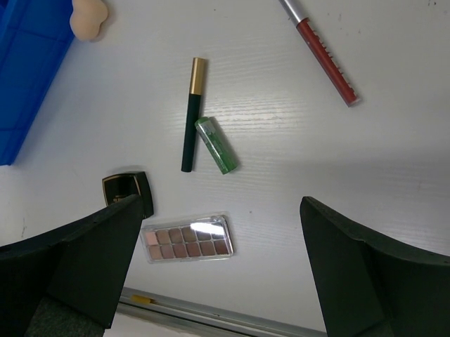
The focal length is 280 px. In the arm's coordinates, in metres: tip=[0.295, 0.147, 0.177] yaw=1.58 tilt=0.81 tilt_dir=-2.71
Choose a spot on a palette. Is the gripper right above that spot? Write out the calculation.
Palette: pixel (199, 239)
Going straight down, the gripper lands at: (286, 164)
Offset right in the image ~ -0.106 m
Offset up in the image ~ -0.099 m
Image right, in the arm's axes = (cos(yaw), sin(yaw)) = (cos(1.58), sin(1.58)) = (-0.009, 1.000)
Image up, in the arm's axes = (-sin(yaw), cos(yaw)) = (-1.000, -0.009)
Move = offset right * image right + offset up * image up = -0.106 * (-0.009, 1.000) + (-0.099) * (-1.000, -0.009) = (0.100, -0.105) m
Target = tip + move = (0.295, 0.147) + (0.100, -0.105) = (0.395, 0.042) m
Distance to move = sqrt(0.100**2 + (-0.105)**2) = 0.145 m
Lined up (within 0.02 m)? 0.145 >= 0.02, so no
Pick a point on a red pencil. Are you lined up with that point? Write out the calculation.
Red pencil: pixel (297, 15)
Going straight down, the gripper lands at: (286, 164)
Offset right in the image ~ 0.010 m
Offset up in the image ~ 0.144 m
Image right, in the arm's axes = (cos(yaw), sin(yaw)) = (cos(1.58), sin(1.58)) = (-0.009, 1.000)
Image up, in the arm's axes = (-sin(yaw), cos(yaw)) = (-1.000, -0.009)
Move = offset right * image right + offset up * image up = 0.010 * (-0.009, 1.000) + 0.144 * (-1.000, -0.009) = (-0.144, 0.009) m
Target = tip + move = (0.295, 0.147) + (-0.144, 0.009) = (0.151, 0.156) m
Distance to move = sqrt((-0.144)**2 + 0.009**2) = 0.144 m
Lined up (within 0.02 m)? 0.144 >= 0.02, so no
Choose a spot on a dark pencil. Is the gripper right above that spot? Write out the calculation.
Dark pencil: pixel (199, 64)
Going straight down, the gripper lands at: (286, 164)
Offset right in the image ~ -0.096 m
Offset up in the image ~ 0.108 m
Image right, in the arm's axes = (cos(yaw), sin(yaw)) = (cos(1.58), sin(1.58)) = (-0.009, 1.000)
Image up, in the arm's axes = (-sin(yaw), cos(yaw)) = (-1.000, -0.009)
Move = offset right * image right + offset up * image up = -0.096 * (-0.009, 1.000) + 0.108 * (-1.000, -0.009) = (-0.107, -0.097) m
Target = tip + move = (0.295, 0.147) + (-0.107, -0.097) = (0.188, 0.050) m
Distance to move = sqrt((-0.107)**2 + (-0.097)**2) = 0.144 m
Lined up (within 0.02 m)? 0.144 >= 0.02, so no
